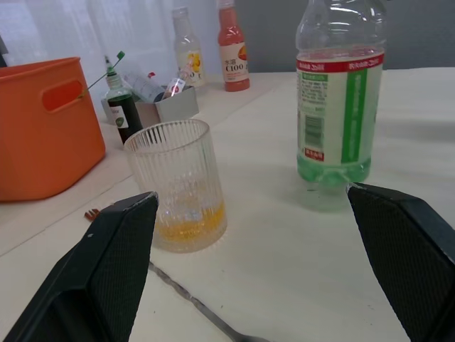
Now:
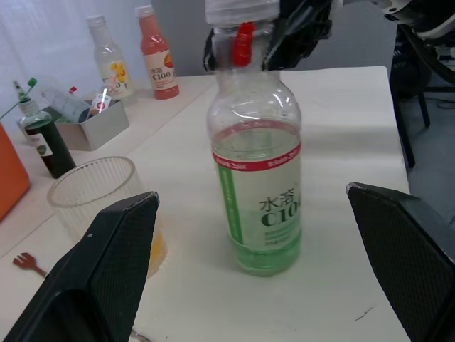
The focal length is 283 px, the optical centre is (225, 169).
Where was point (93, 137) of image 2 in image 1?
[165, 118]
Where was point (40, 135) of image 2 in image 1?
[120, 107]
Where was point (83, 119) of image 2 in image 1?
[158, 100]
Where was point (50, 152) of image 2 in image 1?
[126, 125]
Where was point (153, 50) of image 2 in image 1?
[229, 42]
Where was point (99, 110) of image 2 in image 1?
[173, 93]
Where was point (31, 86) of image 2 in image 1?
[119, 58]
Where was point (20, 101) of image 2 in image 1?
[107, 75]
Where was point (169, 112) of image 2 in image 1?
[238, 102]
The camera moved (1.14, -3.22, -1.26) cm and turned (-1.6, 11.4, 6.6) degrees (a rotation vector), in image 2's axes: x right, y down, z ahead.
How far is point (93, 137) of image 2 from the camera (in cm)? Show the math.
Same point in image 1: (165, 118)
Lens distortion: small
With the camera's turn undone = (165, 118) rotated by (1.6, -11.4, -6.6) degrees = (96, 117)
Disparity in y = 117 - 137 = -20 px
Pixels from centre = 117 - 169 = -52 px
Depth = (focal length * move down - pixels from centre * move ahead) / disparity = (283 * (-3.22) - (-52) * (-1.26)) / (-20) = (-911.26 - 65.52) / (-20) = -976.78 / (-20) = 48.8 cm
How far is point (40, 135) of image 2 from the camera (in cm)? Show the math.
Same point in image 1: (120, 107)
Lens distortion: small
With the camera's turn undone = (120, 107) rotated by (1.6, -11.4, -6.6) degrees = (41, 109)
Disparity in y = 109 - 135 = -26 px
Pixels from centre = 109 - 169 = -60 px
Depth = (focal length * move down - pixels from centre * move ahead) / disparity = (283 * (-3.22) - (-60) * (-1.26)) / (-26) = (-911.26 - 75.6) / (-26) = -986.86 / (-26) = 38.0 cm
